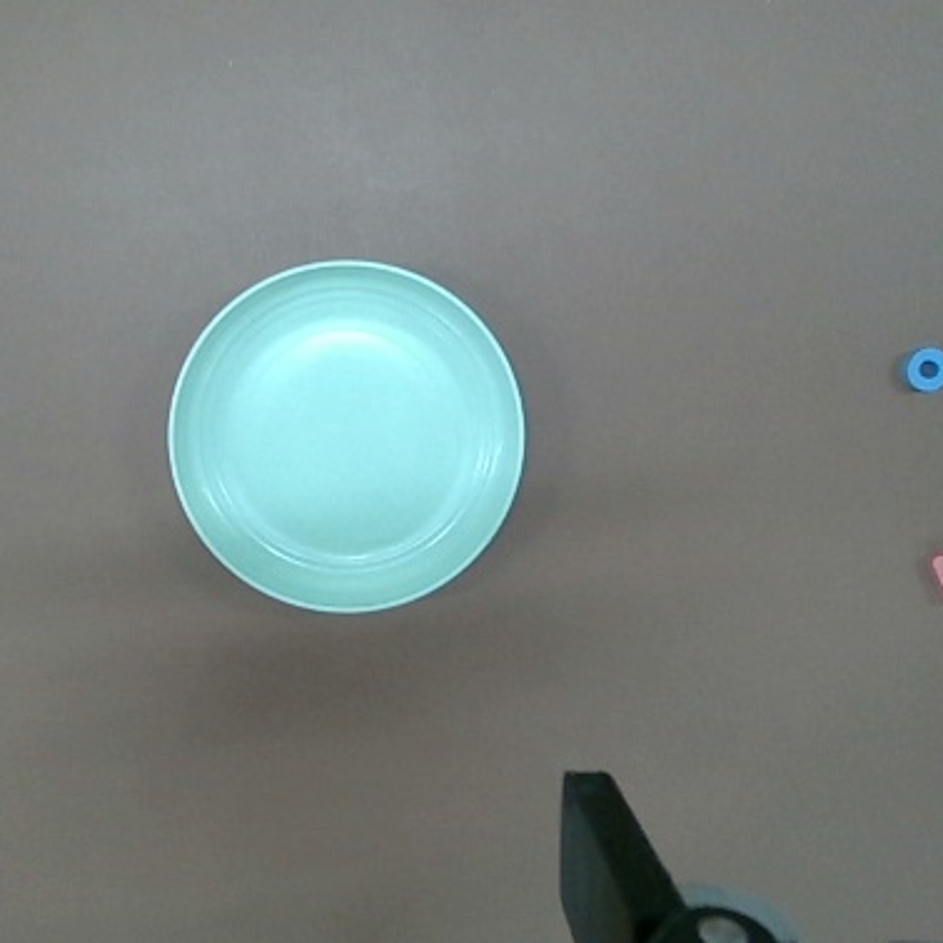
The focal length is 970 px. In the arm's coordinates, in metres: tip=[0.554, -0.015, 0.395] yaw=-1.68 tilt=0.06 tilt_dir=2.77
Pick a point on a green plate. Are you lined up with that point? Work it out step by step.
Green plate: pixel (345, 405)
Going straight down, the gripper lands at: (332, 437)
Offset right in the image ≈ 0.008 m
Offset up in the image ≈ 0.018 m
Image right, in the arm's axes = (cos(yaw), sin(yaw)) = (cos(-1.68), sin(-1.68)) = (-0.109, -0.994)
Image up, in the arm's axes = (-sin(yaw), cos(yaw)) = (0.994, -0.109)
Move = offset right × image right + offset up × image up = 0.008 × (-0.109, -0.994) + 0.018 × (0.994, -0.109) = (0.017, -0.010) m
New position = tip + move = (0.554, -0.015) + (0.017, -0.010) = (0.571, -0.025) m
Length of the move = √(0.017² + (-0.010)²) = 0.01972 m
Lined up (within 0.02 m)? 0.01972 < 0.02, so yes
